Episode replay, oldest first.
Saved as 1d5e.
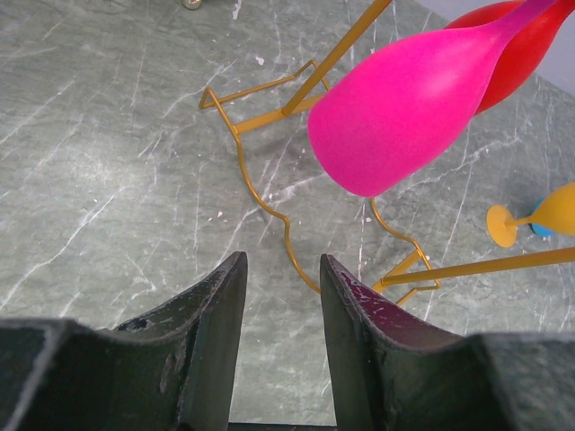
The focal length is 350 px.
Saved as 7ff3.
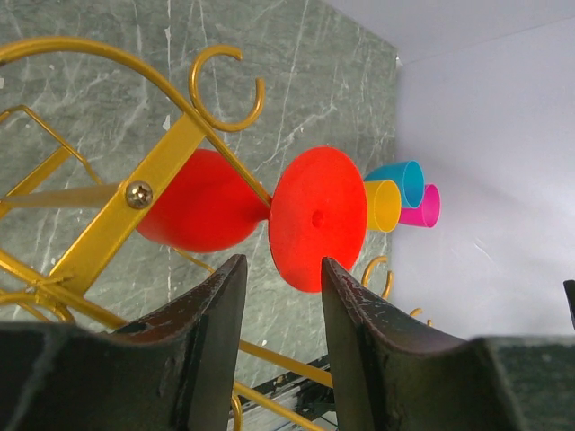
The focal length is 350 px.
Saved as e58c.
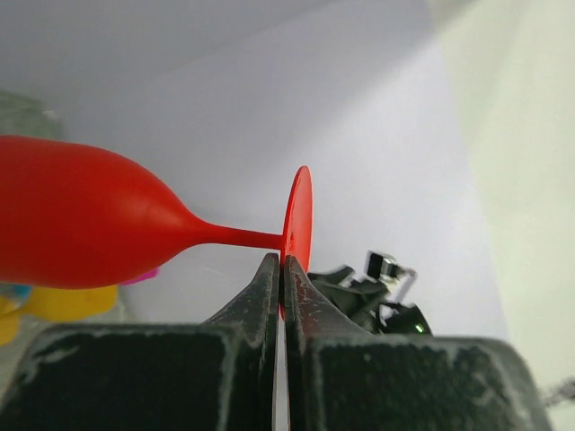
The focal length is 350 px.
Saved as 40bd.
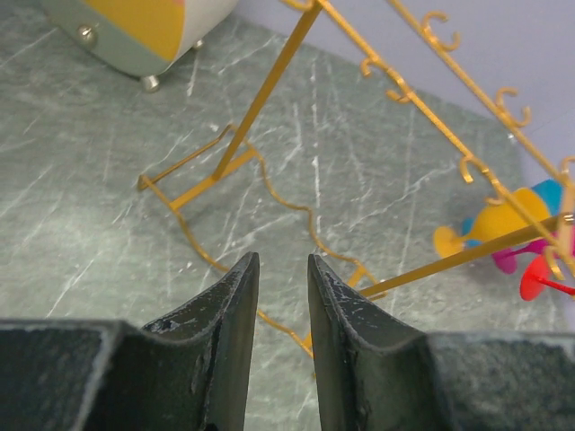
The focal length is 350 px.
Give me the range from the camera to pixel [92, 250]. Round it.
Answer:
It's 41 cm away.
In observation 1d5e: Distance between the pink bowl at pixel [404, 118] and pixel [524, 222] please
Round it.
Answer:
About 49 cm apart.
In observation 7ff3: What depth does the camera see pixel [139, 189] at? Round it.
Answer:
12 cm from the camera.
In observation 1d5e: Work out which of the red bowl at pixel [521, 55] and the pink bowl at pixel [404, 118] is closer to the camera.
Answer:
The nearer one is the pink bowl.
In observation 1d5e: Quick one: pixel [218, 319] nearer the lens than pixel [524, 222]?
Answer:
yes
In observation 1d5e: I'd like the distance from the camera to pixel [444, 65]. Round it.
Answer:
It's about 18 cm away.
